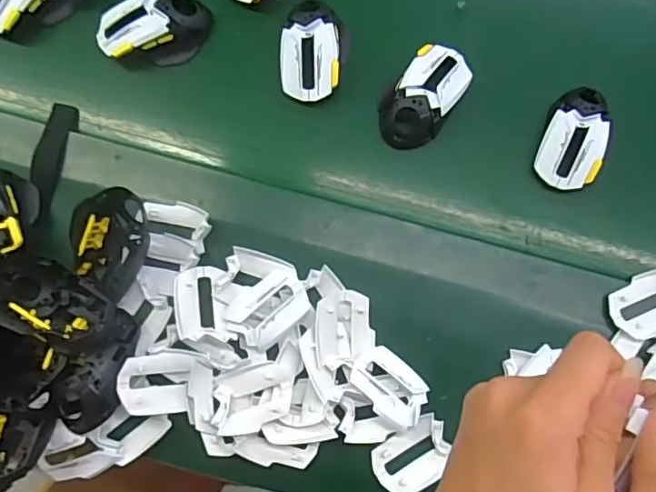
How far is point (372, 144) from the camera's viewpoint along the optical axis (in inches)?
24.13

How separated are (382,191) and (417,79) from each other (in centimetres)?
12.0

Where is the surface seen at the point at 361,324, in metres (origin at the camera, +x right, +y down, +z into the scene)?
(0.034, 0.079, 0.562)

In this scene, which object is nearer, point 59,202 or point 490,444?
point 490,444

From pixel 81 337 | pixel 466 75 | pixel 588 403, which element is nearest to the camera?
pixel 588 403

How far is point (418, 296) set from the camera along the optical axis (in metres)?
0.57

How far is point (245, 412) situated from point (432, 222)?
0.27 meters

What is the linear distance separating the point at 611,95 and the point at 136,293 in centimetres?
55.6

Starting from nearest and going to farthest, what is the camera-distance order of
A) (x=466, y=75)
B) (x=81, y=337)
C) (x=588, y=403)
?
(x=588, y=403) → (x=81, y=337) → (x=466, y=75)

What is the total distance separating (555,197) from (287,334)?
0.32m

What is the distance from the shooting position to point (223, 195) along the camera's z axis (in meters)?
0.60

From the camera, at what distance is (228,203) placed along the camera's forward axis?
1.962 feet

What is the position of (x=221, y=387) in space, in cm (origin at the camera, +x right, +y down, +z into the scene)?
(-10.5, 14.0, 55.5)

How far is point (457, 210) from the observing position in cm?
59.2

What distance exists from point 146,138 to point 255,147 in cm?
11.8

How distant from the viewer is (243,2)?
632 millimetres

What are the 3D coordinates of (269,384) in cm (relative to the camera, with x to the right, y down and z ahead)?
(-5.6, 13.4, 54.3)

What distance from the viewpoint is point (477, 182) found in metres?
0.59

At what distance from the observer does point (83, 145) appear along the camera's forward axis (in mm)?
614

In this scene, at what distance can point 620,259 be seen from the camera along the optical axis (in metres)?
0.57

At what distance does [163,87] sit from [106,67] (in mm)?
64

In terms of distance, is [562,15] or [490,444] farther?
[562,15]

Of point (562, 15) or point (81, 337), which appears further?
point (562, 15)
